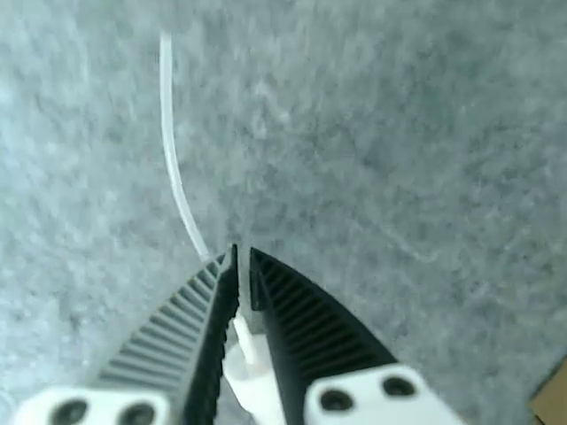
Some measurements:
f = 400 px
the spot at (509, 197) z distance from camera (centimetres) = 13.9
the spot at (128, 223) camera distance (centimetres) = 14.0
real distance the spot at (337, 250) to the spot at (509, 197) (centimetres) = 6.2
